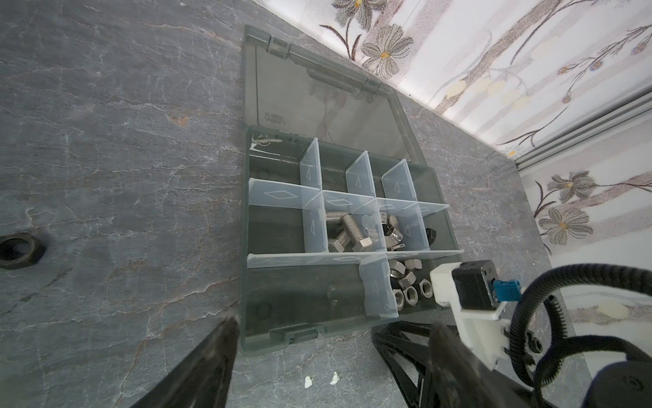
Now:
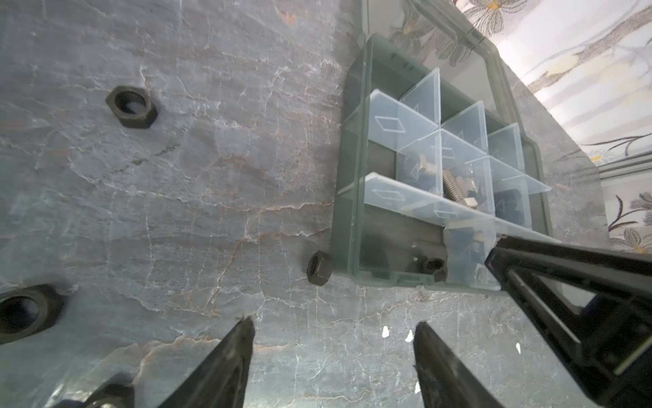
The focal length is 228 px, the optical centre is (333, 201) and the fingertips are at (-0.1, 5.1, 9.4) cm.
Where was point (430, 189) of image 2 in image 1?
[321, 245]
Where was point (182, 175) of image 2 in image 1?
[76, 296]
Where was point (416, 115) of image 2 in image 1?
[295, 186]
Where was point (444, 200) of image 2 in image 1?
[332, 253]
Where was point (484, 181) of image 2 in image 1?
[377, 220]
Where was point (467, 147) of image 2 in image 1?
[354, 196]
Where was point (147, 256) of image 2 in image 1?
[40, 386]
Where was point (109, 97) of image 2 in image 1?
out of view
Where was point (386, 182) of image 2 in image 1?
[267, 256]
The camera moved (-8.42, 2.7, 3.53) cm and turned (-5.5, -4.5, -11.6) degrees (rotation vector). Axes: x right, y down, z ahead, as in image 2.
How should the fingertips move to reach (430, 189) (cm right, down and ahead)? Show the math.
In image 1: (321, 245)
Lens distortion: small
Without the rotation = (321, 245) rotated by (5.5, 4.5, 11.6) degrees = (333, 221)
Parallax in x = 333 - 430 = -97 px
Pixels from centre = 333 - 333 = 0 px
Depth = (focal length * move right - pixels from centre * move ahead) / parallax = (228 * (-8.42) - 0 * 3.53) / (-97) = (-1919.76 - 0) / (-97) = -1919.76 / (-97) = 19.8 cm
Right of the camera: about 8.5 cm
Down from the camera: about -0.9 cm
Offset = (right, down, depth) - fingertips = (8.5, -0.9, 19.8) - (-0.1, 5.1, 9.4) = (8.6, -6.0, 10.4) cm
Would closing now pinch that exact spot? no
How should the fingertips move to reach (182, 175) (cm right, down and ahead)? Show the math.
In image 1: (76, 296)
Lens distortion: small
Without the rotation = (76, 296) rotated by (5.5, 4.5, 11.6) degrees = (108, 219)
Parallax in x = 108 - 182 = -74 px
Pixels from centre = 108 - 333 = -225 px
Depth = (focal length * move right - pixels from centre * move ahead) / parallax = (228 * (-8.42) - (-225) * 3.53) / (-74) = (-1919.76 - (-794.25)) / (-74) = -1125.51 / (-74) = 15.2 cm
Right of the camera: about -10.1 cm
Down from the camera: about -1.6 cm
Offset = (right, down, depth) - fingertips = (-10.1, -1.6, 15.2) - (-0.1, 5.1, 9.4) = (-10.0, -6.7, 5.8) cm
Would closing now pinch that exact spot? no
